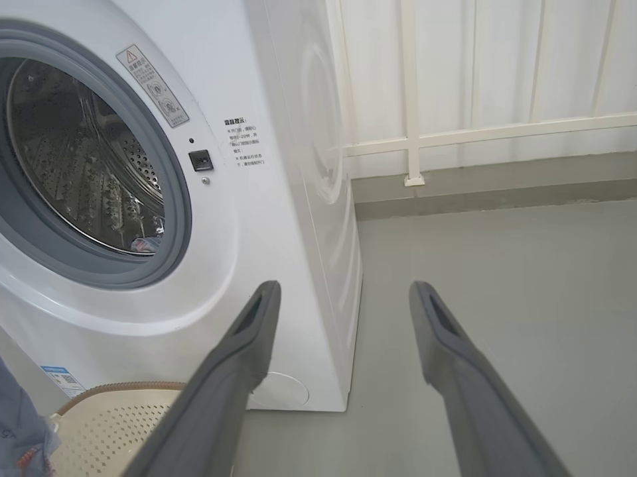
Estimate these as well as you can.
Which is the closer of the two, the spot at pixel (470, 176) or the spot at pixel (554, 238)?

The closer one is the spot at pixel (554, 238).

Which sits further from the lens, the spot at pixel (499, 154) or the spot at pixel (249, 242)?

The spot at pixel (499, 154) is further away.

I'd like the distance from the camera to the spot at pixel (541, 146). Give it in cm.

Roughly 104.2 centimeters.

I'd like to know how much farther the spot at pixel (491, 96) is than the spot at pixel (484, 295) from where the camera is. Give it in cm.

Approximately 25.9 centimeters.

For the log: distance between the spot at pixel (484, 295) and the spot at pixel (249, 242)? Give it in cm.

I get 55.8 centimeters.

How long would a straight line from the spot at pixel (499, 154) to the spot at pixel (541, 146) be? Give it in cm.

Roughly 13.1 centimeters in a straight line.

